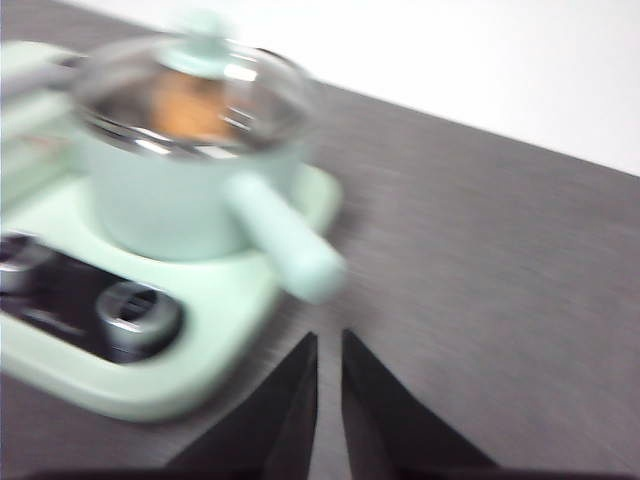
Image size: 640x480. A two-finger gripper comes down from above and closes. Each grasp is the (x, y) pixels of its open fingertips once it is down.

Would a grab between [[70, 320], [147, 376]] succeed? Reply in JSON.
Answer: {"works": false, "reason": "slips"}

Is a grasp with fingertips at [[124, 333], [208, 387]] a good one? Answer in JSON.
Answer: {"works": false, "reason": "finger_hits_object"}

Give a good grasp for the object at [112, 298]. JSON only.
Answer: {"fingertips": [[81, 333], [192, 313]]}

